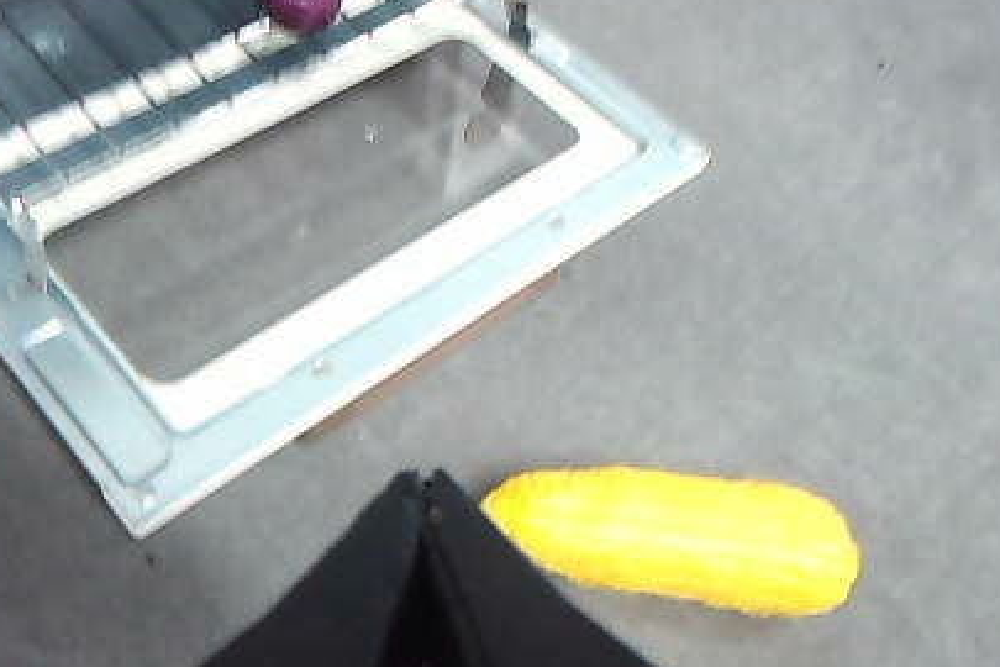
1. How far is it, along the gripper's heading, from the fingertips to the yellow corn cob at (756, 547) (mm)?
229
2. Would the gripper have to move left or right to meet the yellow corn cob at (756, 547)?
right
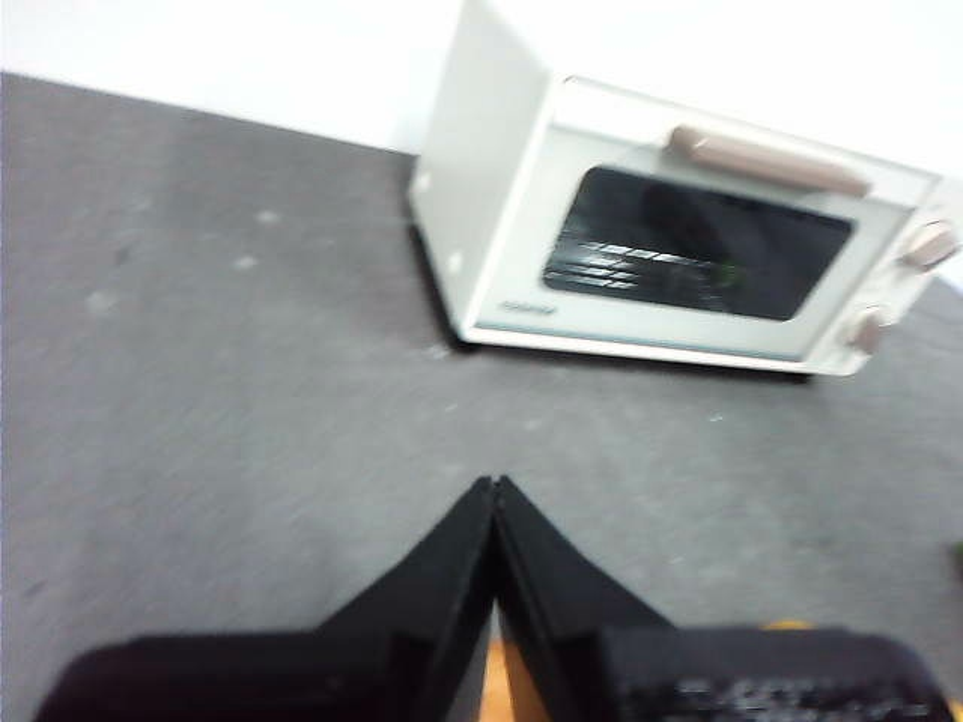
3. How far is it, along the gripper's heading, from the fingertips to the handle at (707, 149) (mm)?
283
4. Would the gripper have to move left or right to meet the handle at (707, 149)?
right
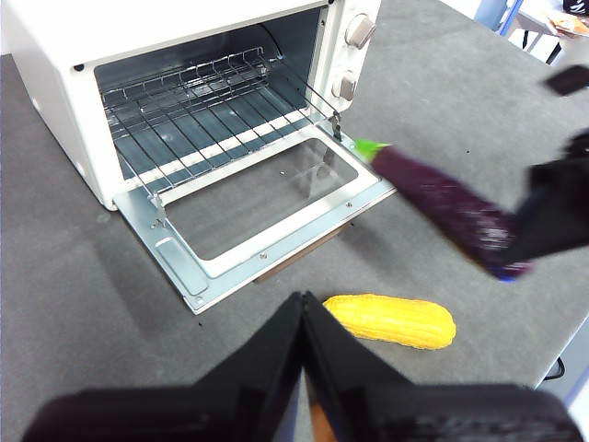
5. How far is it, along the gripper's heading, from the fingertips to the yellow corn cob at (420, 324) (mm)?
237
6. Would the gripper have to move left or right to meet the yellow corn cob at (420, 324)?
right
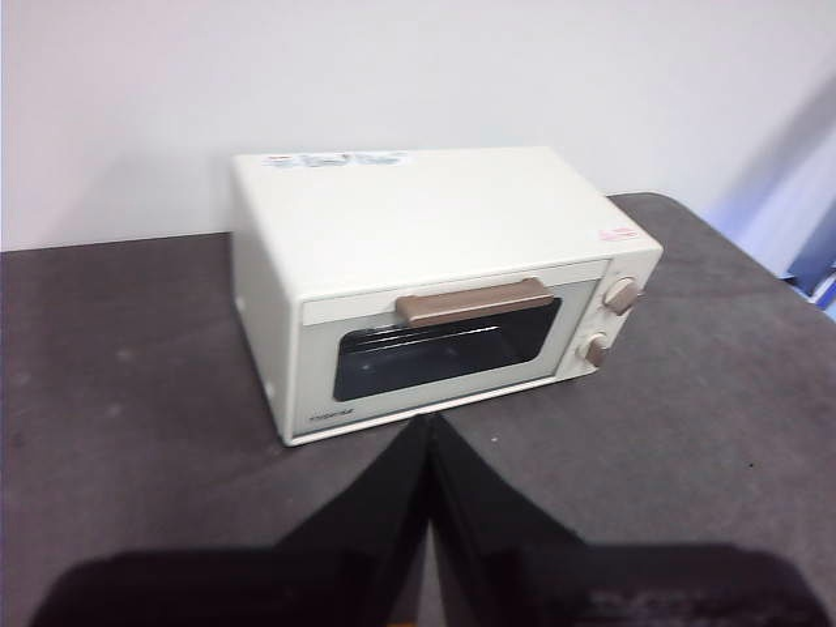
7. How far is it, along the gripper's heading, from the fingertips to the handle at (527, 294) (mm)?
359
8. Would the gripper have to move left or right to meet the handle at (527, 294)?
right
